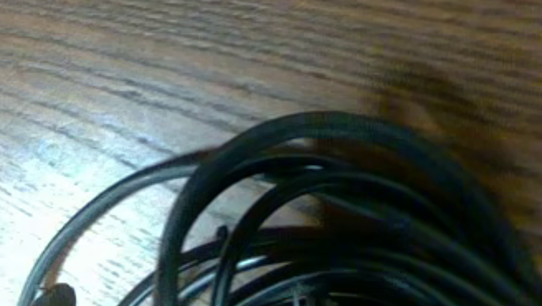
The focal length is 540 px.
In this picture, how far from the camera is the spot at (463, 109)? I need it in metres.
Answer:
0.09 metres.
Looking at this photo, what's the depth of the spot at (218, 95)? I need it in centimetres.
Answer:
The spot at (218, 95) sits about 11 centimetres away.
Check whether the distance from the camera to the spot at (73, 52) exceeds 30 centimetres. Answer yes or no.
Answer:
No.
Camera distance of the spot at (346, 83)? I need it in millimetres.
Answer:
Roughly 97 millimetres from the viewpoint.
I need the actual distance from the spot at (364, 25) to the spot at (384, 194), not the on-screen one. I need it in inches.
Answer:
Around 1 inch, point to point.
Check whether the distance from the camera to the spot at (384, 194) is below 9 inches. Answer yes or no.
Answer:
Yes.
